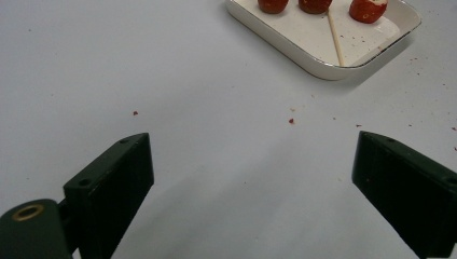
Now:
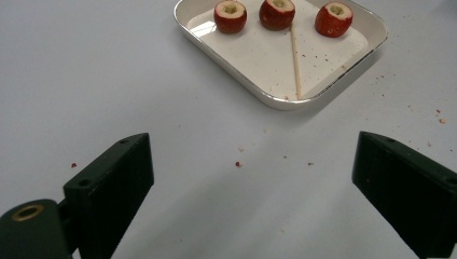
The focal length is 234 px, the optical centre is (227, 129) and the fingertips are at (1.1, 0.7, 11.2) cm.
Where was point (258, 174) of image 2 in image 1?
[310, 131]
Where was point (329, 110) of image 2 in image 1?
[370, 83]
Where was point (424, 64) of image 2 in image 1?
[454, 50]
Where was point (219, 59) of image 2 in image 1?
[266, 29]
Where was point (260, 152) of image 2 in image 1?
[310, 113]
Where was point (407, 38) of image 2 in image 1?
[435, 28]
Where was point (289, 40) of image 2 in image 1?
[327, 22]
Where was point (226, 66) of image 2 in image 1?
[274, 34]
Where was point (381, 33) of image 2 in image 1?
[413, 20]
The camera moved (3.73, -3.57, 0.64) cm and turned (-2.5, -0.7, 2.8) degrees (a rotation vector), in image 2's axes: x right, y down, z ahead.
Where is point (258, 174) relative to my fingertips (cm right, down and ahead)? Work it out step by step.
In image 1: (310, 131)
Lens distortion: small
With the camera's turn undone = (310, 131) rotated by (2.5, 0.7, -2.8) degrees = (313, 117)
Disparity in y = 117 - 174 = -57 px
Pixels from centre = 117 - 129 = -12 px
Depth = (focal length · move down - pixels from centre · move ahead) / disparity = (234 · (-3.57) - (-12) · 0.64) / (-57) = (-835.38 - (-7.68)) / (-57) = -827.7 / (-57) = 14.5 cm
Right of the camera = (x - centre x) · depth / focal length = (258 - 227) · 14.5 / 234 = 1.9 cm
Down from the camera = (y - centre y) · depth / focal length = (174 - 129) · 14.5 / 234 = 2.8 cm
Offset = (right, down, depth) - fingertips = (1.9, 2.8, 14.5) - (1.1, 0.7, 11.2) = (0.8, 2.1, 3.3) cm
Between the fingers? no
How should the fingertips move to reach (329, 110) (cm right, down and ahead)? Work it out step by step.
In image 1: (370, 83)
Lens distortion: small
With the camera's turn undone = (370, 83) rotated by (2.5, 0.7, -2.8) degrees = (373, 65)
Disparity in y = 65 - 110 = -45 px
Pixels from centre = 65 - 129 = -64 px
Depth = (focal length · move down - pixels from centre · move ahead) / disparity = (234 · (-3.57) - (-64) · 0.64) / (-45) = (-835.38 - (-40.96)) / (-45) = -794.42 / (-45) = 17.7 cm
Right of the camera = (x - centre x) · depth / focal length = (329 - 227) · 17.7 / 234 = 7.7 cm
Down from the camera = (y - centre y) · depth / focal length = (110 - 129) · 17.7 / 234 = -1.4 cm
Offset = (right, down, depth) - fingertips = (7.7, -1.4, 17.7) - (1.1, 0.7, 11.2) = (6.6, -2.1, 6.5) cm
Between the fingers? no
